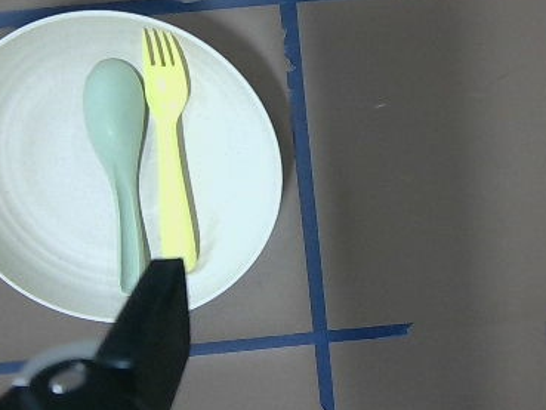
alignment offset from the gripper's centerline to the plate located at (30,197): 8.5 inches left, 3.0 inches down.
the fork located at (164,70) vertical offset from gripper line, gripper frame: 0.3 inches up.
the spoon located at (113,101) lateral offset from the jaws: 6.0 inches left.
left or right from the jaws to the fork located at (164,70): Left.
